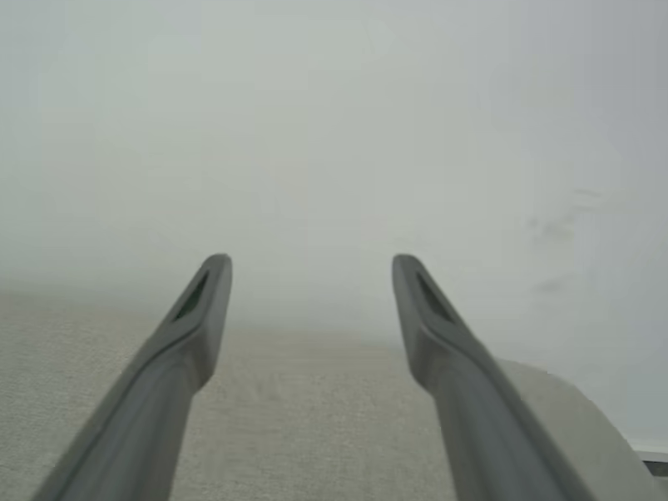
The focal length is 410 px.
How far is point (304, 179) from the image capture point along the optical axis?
1.817ft

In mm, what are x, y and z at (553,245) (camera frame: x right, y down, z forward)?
(313, -7, 603)

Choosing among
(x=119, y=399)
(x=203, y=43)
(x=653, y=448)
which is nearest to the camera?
(x=119, y=399)

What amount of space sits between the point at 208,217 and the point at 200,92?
17.0 centimetres

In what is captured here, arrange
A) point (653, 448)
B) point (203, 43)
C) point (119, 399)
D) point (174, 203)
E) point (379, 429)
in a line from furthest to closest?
point (653, 448), point (174, 203), point (203, 43), point (379, 429), point (119, 399)

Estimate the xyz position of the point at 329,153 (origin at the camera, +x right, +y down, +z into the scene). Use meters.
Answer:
(-0.006, -0.129, 0.539)

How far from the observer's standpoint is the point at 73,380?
1.089 ft

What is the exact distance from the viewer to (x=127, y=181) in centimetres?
55.1

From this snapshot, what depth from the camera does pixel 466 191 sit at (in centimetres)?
56.6

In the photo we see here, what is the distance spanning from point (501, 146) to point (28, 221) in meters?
0.682

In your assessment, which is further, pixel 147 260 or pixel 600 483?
pixel 147 260

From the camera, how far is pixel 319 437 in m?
0.328

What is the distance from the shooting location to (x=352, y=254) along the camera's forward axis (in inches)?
23.77

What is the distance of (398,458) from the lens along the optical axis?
0.323 metres

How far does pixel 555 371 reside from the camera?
0.700m

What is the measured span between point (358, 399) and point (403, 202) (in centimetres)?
28.9

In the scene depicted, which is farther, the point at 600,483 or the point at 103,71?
the point at 103,71

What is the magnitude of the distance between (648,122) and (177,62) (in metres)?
0.600

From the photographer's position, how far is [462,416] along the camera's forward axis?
0.235ft

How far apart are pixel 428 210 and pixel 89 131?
474 mm

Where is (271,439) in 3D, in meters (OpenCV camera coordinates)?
(-0.049, 0.147, 0.316)

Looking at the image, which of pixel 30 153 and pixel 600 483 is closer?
pixel 600 483

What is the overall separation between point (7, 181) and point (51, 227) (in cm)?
8.7
